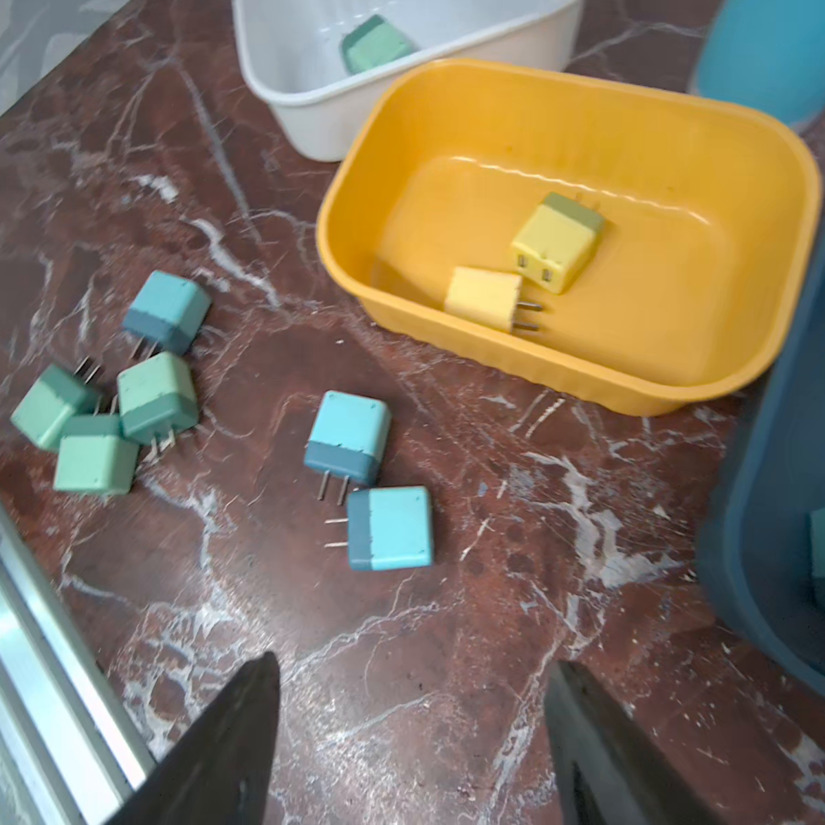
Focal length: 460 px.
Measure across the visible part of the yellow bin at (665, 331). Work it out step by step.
Real size ≈ 24.6 cm
Opposite edges: (350, 149), (797, 298)
Size in the image = √((797 − 350)² + (298 − 149)²) = 471 px
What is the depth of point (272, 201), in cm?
36.6
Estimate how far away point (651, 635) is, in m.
0.241
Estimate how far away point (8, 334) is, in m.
0.373
